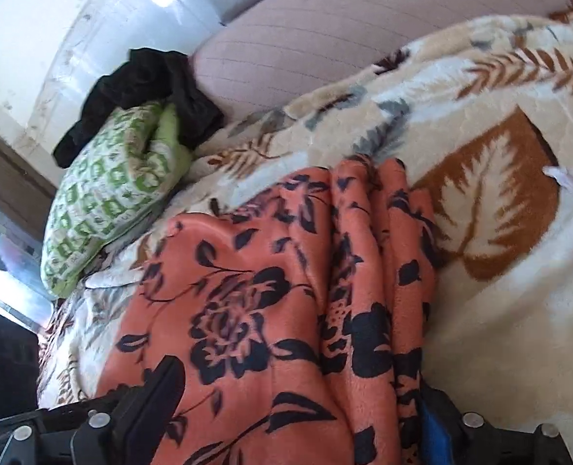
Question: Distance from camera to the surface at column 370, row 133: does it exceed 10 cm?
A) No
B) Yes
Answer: B

